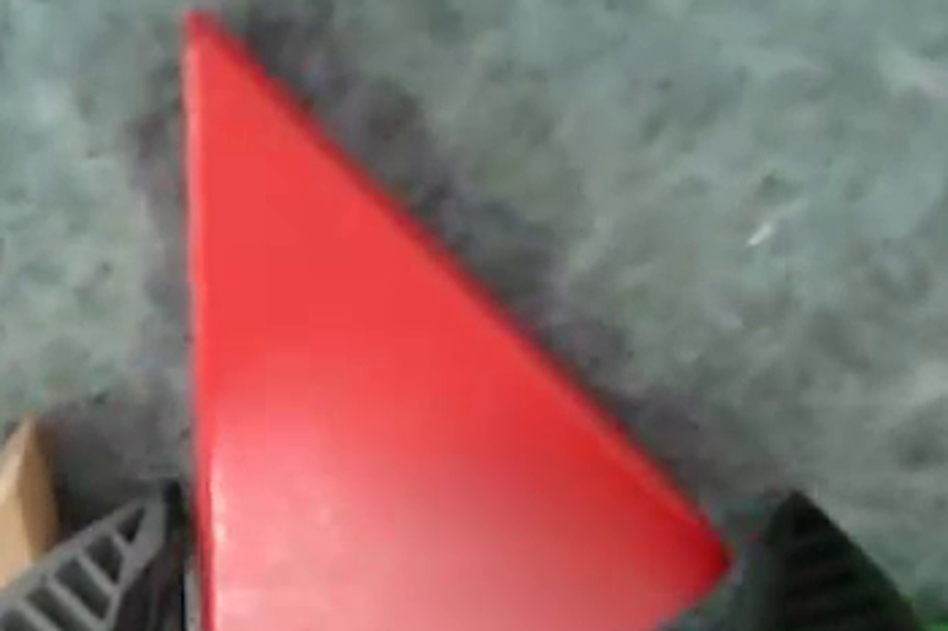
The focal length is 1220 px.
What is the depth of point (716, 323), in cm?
11.4
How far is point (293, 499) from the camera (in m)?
0.110
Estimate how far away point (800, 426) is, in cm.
11.9
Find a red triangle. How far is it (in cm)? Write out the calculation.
Position in the image: (437, 542)
Edge pixels: (199, 474), (649, 460)
Span in pixels = sqrt((649 - 199)**2 + (474 - 460)**2) = 450 px
True span ~ 4.1 cm
Depth = focal length * true span / span in pixels = 1220 * 4.1 / 450 = 11.1 cm
